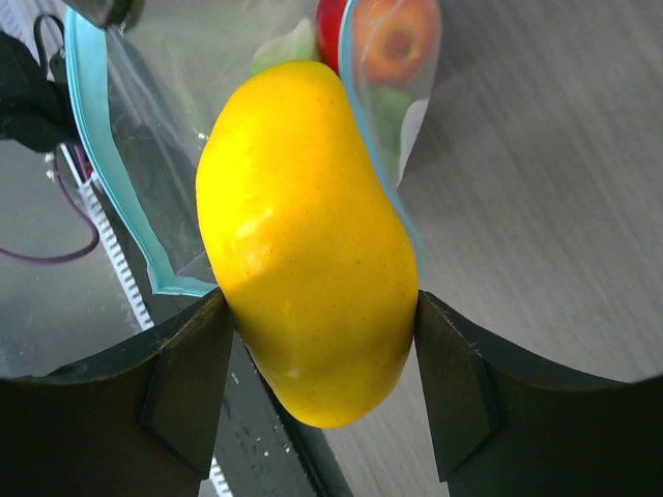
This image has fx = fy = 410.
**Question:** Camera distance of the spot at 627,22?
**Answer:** 28 cm, roughly.

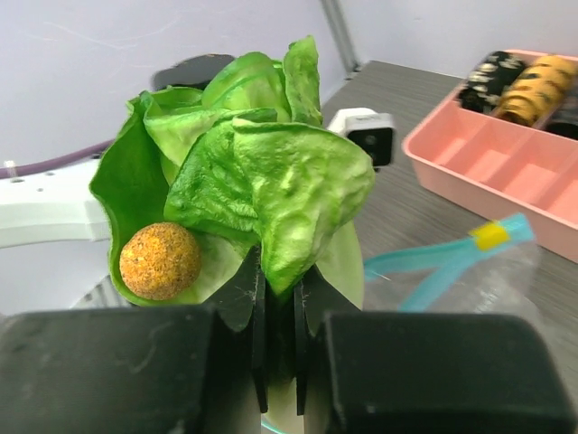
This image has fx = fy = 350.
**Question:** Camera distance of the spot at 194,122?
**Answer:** 12 cm, roughly.

